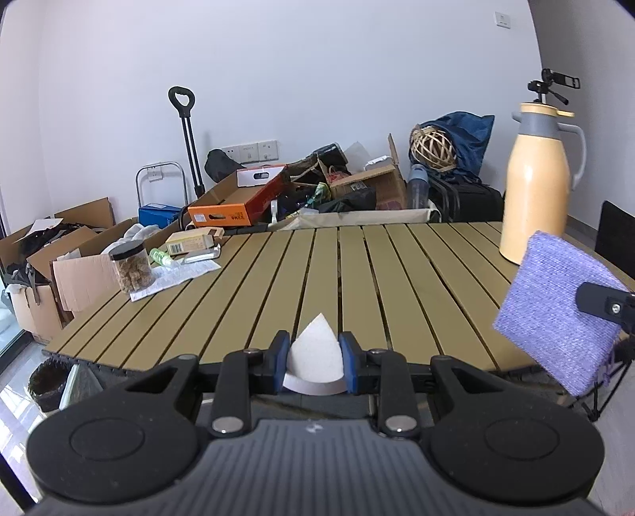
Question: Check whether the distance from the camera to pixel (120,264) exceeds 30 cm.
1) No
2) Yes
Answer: 2

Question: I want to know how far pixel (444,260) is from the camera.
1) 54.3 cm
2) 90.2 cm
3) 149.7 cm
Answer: 1

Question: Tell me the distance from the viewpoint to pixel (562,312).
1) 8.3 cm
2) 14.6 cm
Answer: 2

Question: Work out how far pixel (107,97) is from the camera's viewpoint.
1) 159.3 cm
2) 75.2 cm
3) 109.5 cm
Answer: 3

